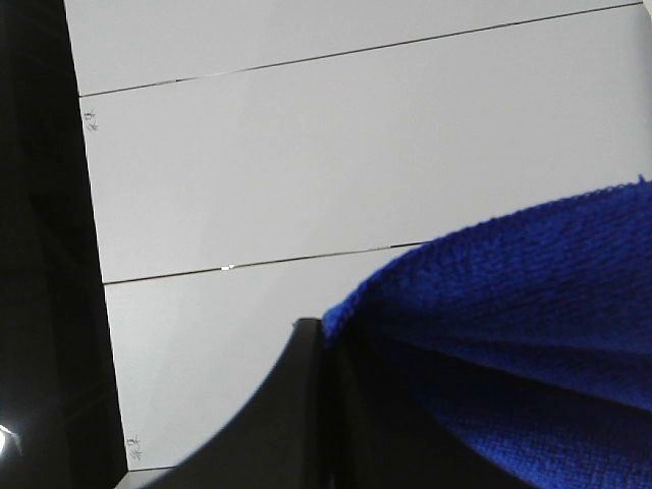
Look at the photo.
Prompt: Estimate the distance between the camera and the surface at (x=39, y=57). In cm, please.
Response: roughly 295.2 cm

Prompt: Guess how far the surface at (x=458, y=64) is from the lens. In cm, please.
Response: roughly 100.2 cm

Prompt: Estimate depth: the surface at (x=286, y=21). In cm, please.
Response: roughly 103.9 cm

